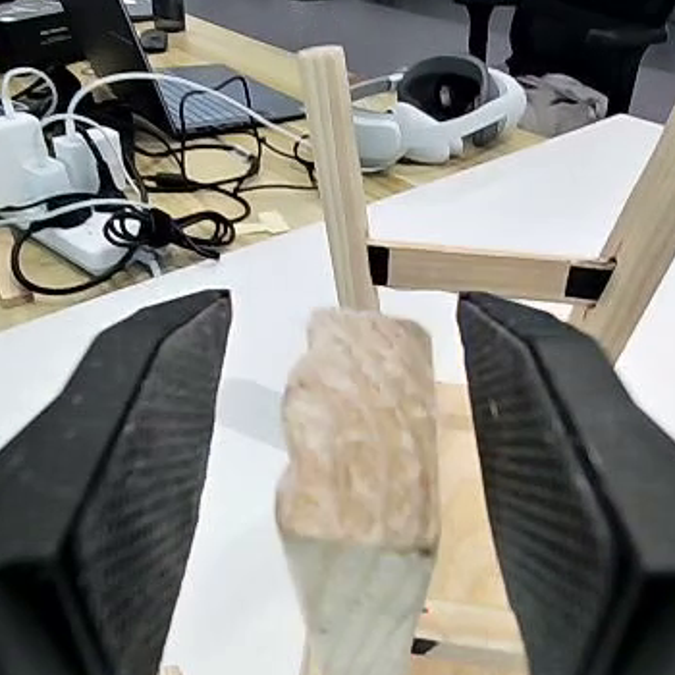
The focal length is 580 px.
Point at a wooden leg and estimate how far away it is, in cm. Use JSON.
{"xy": [359, 488], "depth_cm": 8.5}
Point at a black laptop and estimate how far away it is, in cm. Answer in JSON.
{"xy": [176, 120], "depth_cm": 83.8}
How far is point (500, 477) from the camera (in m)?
0.081
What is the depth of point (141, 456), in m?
0.066
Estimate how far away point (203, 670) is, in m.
0.263
